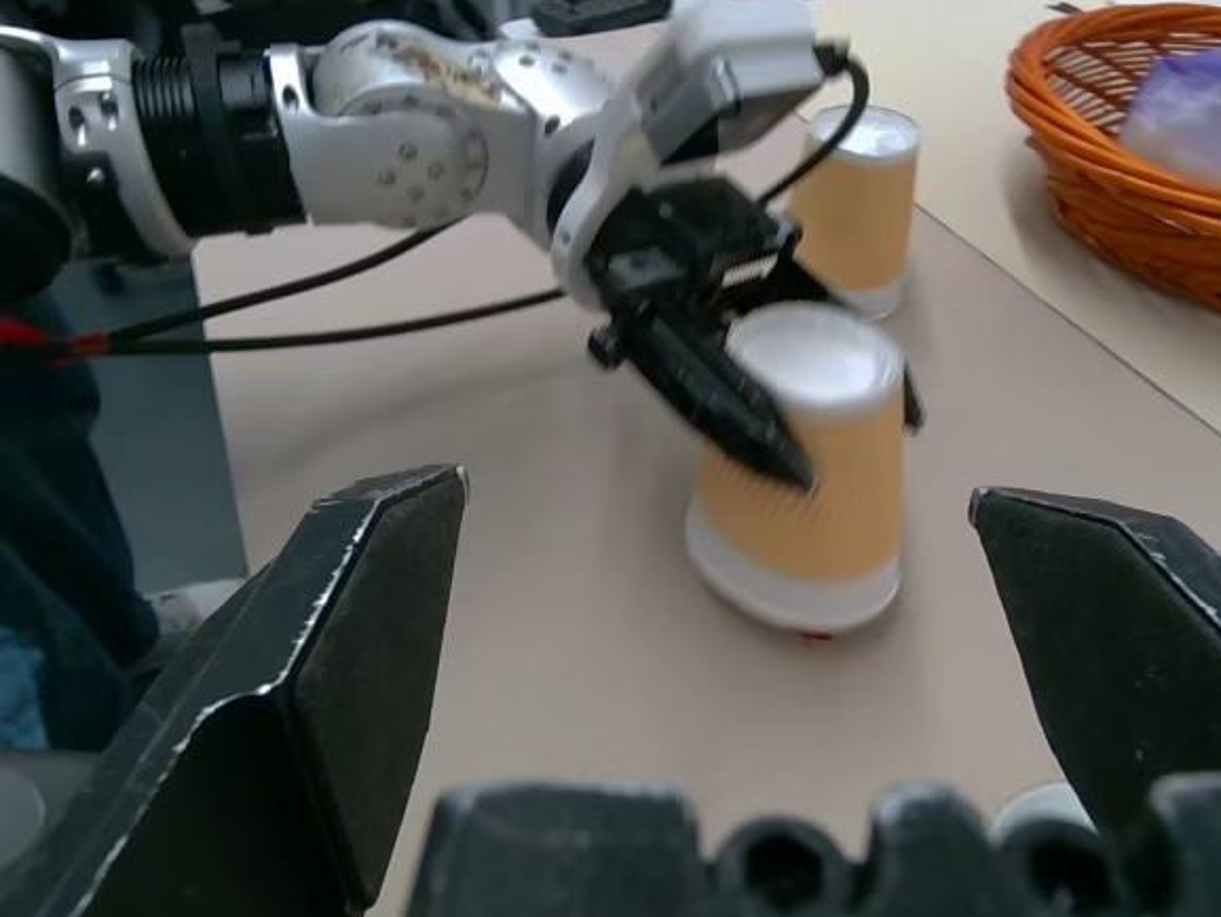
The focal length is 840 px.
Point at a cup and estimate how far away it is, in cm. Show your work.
Position in the image: (805, 560)
Edge pixels: (789, 629), (806, 302)
Span in the image = sqrt((806 - 789)**2 + (629 - 302)**2) = 327 px
Actual span ~ 10.8 cm
Depth = focal length * actual span / span in the image = 840 * 10.8 / 327 = 27.7 cm
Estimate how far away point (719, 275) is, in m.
0.28
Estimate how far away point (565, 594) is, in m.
0.30
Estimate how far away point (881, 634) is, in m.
0.29
